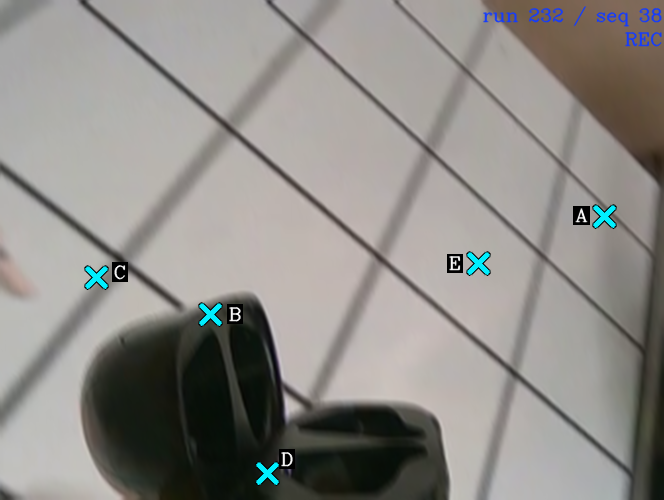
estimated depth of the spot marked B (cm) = 8.8
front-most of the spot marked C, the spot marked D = spot marked D
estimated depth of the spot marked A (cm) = 56.2
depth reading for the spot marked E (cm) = 44.8
